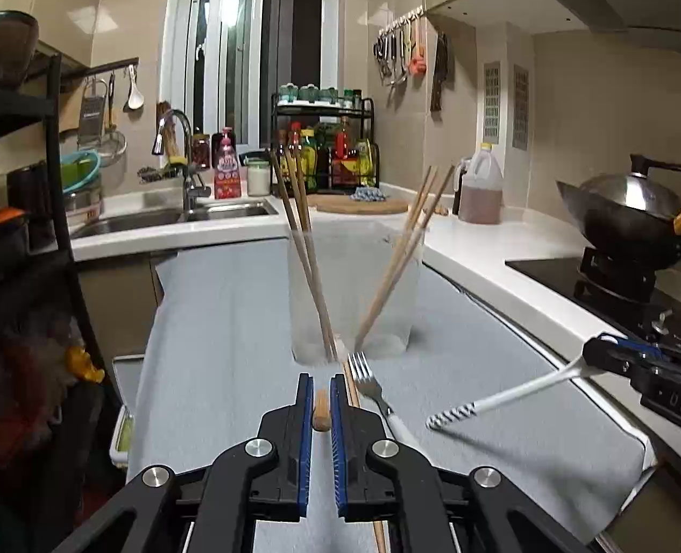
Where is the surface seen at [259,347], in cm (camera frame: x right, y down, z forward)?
(-9.9, 8.6, 38.9)

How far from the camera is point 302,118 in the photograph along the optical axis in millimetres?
1223

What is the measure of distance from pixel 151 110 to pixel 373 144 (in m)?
0.90

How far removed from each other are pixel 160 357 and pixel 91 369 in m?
0.58

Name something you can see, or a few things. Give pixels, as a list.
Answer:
- white spoon (506, 398)

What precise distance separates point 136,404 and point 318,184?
3.602 ft

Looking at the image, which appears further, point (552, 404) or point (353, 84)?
point (353, 84)

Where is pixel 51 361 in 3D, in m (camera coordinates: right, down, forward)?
(-0.740, 0.202, 0.584)

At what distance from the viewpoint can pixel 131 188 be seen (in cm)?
110.9

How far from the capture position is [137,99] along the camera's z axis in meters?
0.98

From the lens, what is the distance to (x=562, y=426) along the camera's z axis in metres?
0.26

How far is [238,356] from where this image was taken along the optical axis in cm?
37.1

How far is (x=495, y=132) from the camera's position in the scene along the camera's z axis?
935 millimetres

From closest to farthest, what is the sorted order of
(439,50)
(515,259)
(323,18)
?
(515,259), (439,50), (323,18)

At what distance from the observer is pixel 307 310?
34.4 centimetres

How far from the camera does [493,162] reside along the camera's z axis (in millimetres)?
879

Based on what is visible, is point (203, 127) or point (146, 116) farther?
point (203, 127)

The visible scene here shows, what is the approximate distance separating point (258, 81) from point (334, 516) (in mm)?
1490
